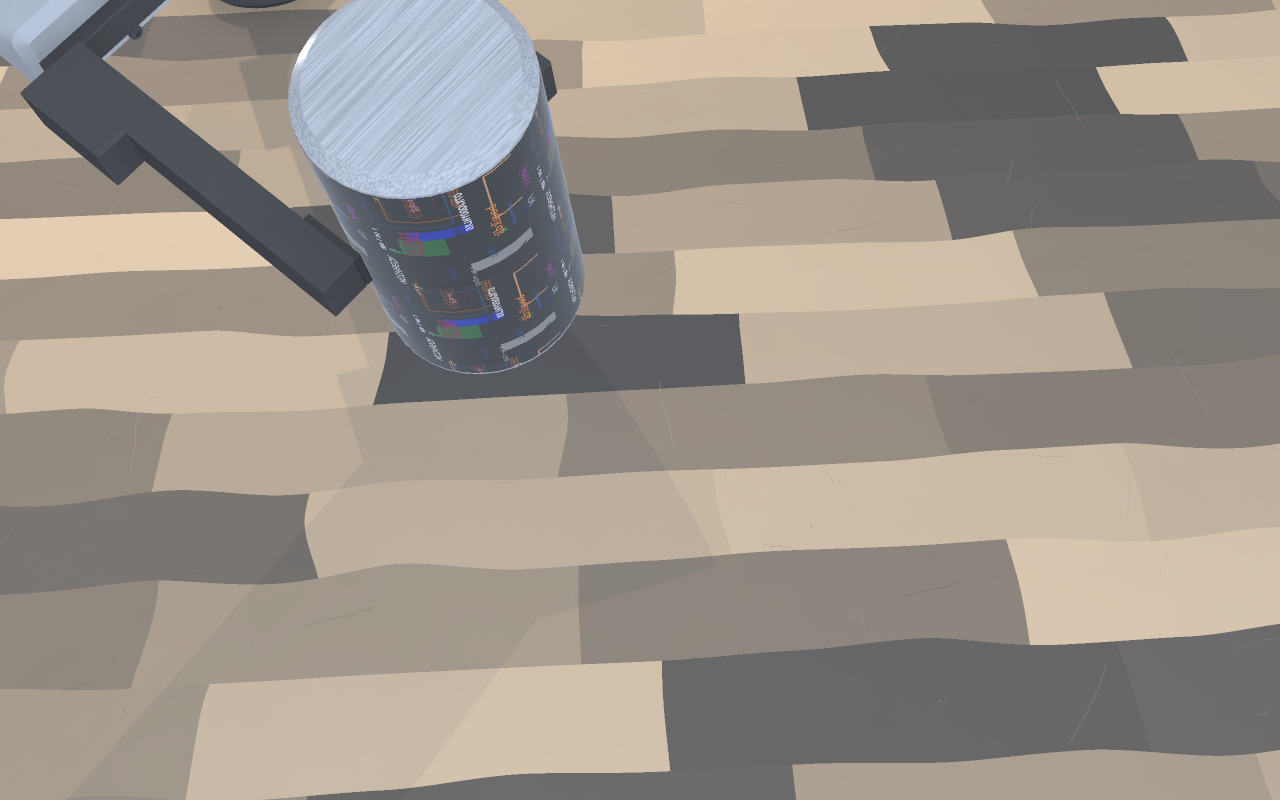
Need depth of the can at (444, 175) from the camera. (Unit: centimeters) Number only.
39.8

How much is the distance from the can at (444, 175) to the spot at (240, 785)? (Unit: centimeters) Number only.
24.8

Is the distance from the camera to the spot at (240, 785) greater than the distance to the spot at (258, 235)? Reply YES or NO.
YES

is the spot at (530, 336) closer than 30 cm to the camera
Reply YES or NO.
NO

